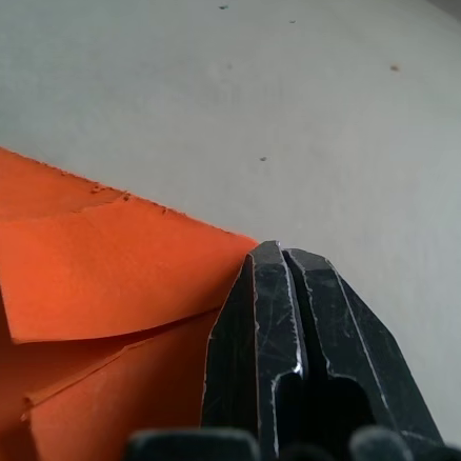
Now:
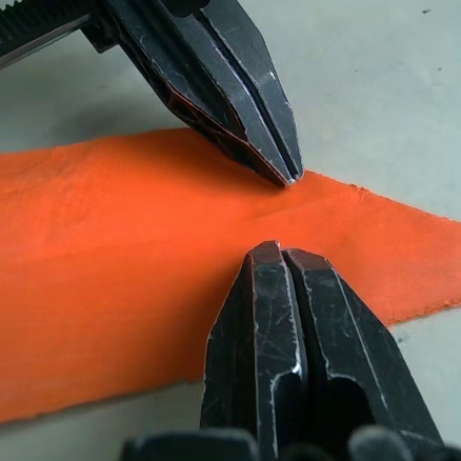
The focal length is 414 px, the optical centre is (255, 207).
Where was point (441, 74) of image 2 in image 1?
[230, 72]
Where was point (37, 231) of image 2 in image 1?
out of view
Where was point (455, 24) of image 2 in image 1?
[250, 23]
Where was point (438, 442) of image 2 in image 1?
on the gripper
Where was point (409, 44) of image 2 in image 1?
[203, 40]
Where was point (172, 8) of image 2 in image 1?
out of view
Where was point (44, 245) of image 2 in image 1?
out of view
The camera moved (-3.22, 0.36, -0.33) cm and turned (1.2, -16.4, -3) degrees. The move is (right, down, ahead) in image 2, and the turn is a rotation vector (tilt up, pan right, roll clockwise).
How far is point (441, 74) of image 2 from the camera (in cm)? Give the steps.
In image 1: (230, 72)
Lens distortion: small
Corrected for the turn = (230, 72) rotated by (-1.2, 16.4, 3) degrees = (357, 80)
Disparity in x = 357 − 441 = -84 px
Pixels from centre = 357 − 255 = 102 px
Depth = (focal length × move right − pixels from centre × move ahead) ÷ disparity = (414 × (-3.22) − 102 × (-0.33)) ÷ (-84) = (-1333.08 − (-33.66)) ÷ (-84) = -1299.42 ÷ (-84) = 15.5 cm
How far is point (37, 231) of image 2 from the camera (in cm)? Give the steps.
In image 1: out of view, so can't triangulate
Estimated depth ≈ 11.0 cm
